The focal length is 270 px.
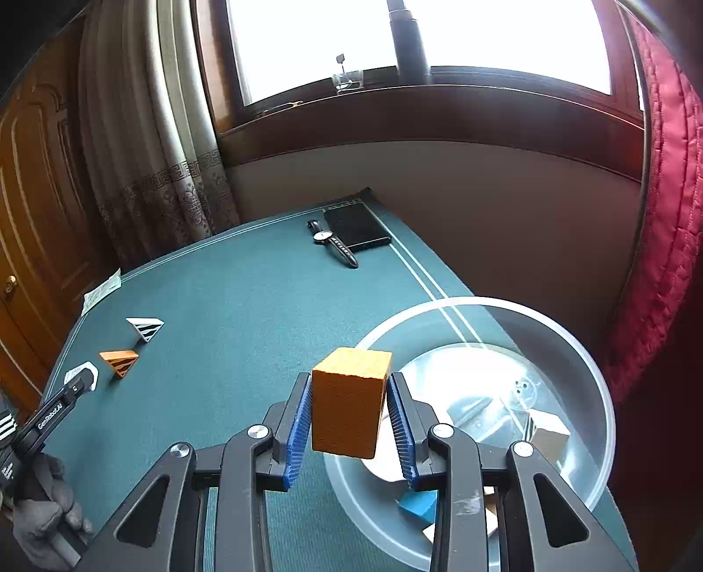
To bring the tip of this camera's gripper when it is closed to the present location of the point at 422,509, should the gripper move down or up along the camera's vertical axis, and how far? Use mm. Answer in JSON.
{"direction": "down", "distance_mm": 87}

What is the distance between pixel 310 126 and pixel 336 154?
9.2cm

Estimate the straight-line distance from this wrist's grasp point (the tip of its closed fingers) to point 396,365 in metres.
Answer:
0.112

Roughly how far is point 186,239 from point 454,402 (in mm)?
876

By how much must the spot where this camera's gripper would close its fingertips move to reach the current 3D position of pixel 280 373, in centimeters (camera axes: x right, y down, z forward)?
(-7.2, 2.5, 12.1)

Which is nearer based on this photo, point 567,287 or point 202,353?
point 202,353

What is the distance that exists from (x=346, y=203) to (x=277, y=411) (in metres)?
0.525

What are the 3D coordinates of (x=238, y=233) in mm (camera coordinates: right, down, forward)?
(-245, -163, 528)

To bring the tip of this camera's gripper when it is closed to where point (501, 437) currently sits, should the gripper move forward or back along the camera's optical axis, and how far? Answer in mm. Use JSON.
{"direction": "forward", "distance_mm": 39}

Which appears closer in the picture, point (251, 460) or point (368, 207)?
point (251, 460)

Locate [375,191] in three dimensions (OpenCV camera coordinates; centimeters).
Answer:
(4.8, -26.0, 55.7)

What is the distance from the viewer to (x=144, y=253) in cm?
78.0

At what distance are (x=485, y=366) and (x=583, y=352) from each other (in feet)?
0.316

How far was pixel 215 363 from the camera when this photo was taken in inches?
10.59

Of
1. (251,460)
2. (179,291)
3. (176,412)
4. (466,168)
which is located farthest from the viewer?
(466,168)

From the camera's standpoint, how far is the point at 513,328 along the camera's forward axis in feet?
0.760

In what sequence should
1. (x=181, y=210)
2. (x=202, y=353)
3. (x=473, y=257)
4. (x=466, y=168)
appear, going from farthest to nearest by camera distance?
1. (x=181, y=210)
2. (x=473, y=257)
3. (x=466, y=168)
4. (x=202, y=353)

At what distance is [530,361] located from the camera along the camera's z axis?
0.213 m

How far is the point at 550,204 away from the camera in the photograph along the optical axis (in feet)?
1.275

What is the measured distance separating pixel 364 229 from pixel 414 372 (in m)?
0.270

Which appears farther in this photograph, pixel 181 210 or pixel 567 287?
pixel 181 210

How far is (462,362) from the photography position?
229 mm

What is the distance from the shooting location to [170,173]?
609 mm

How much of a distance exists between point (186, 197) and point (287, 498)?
2.579 feet

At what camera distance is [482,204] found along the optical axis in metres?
0.464

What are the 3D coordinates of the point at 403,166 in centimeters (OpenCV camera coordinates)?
(10.2, -29.2, 49.1)

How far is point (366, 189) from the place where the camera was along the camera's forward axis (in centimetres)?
56.1
